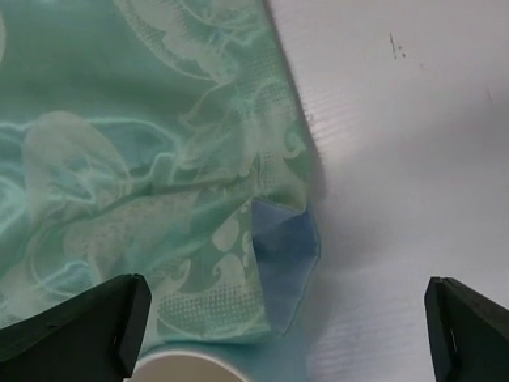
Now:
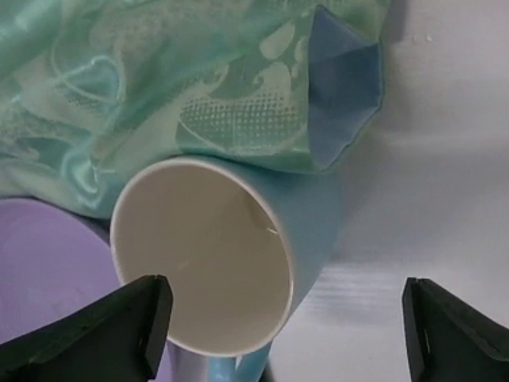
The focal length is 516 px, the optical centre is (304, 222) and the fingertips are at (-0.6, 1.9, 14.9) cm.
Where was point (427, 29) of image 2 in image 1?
[343, 183]
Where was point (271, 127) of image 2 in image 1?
[235, 312]
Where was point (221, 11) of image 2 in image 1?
[173, 208]
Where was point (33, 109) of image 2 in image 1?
[19, 314]
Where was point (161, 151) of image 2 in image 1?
[147, 344]
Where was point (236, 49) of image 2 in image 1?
[191, 238]
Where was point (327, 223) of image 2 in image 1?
[296, 364]
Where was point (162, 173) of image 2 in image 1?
[150, 366]
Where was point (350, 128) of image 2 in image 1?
[298, 282]
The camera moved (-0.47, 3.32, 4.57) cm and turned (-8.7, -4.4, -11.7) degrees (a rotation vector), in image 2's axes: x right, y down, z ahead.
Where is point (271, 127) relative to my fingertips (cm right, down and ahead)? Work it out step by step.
Same point in image 1: (235, 312)
Lens distortion: small
Corrected for the turn = (235, 312) rotated by (8.7, 4.4, 11.7) degrees = (267, 221)
Parallax in y = 221 − 127 = 94 px
Pixels from centre = 221 − 222 = -1 px
Depth = (focal length × move down − pixels from centre × move ahead) ÷ parallax = (516 × 3.32 − (-1) × 4.57) ÷ 94 = (1713.12 − (-4.57)) ÷ 94 = 1717.69 ÷ 94 = 18.3 cm
Right of the camera = (x − centre x) × depth ÷ focal length = (271 − 304) × 18.3 ÷ 516 = -1.2 cm
Down from the camera = (y − centre y) × depth ÷ focal length = (127 − 222) × 18.3 ÷ 516 = -3.4 cm
Offset = (right, down, depth) − fingertips = (-1.2, -3.4, 18.3) − (-0.6, 1.9, 14.9) = (-0.6, -5.3, 3.4) cm
Between the fingers? no
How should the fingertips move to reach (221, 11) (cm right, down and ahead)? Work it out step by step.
Same point in image 1: (173, 208)
Lens distortion: small
Corrected for the turn = (173, 208) rotated by (8.7, 4.4, 11.7) degrees = (226, 107)
Parallax in y = 107 − 11 = 96 px
Pixels from centre = 107 − 222 = -115 px
Depth = (focal length × move down − pixels from centre × move ahead) ÷ parallax = (516 × 3.32 − (-115) × 4.57) ÷ 96 = (1713.12 − (-525.55)) ÷ 96 = 2238.67 ÷ 96 = 23.3 cm
Right of the camera = (x − centre x) × depth ÷ focal length = (221 − 304) × 23.3 ÷ 516 = -3.7 cm
Down from the camera = (y − centre y) × depth ÷ focal length = (11 − 222) × 23.3 ÷ 516 = -9.5 cm
Offset = (right, down, depth) − fingertips = (-3.7, -9.5, 23.3) − (-0.6, 1.9, 14.9) = (-3.1, -11.4, 8.4) cm
Between the fingers? no
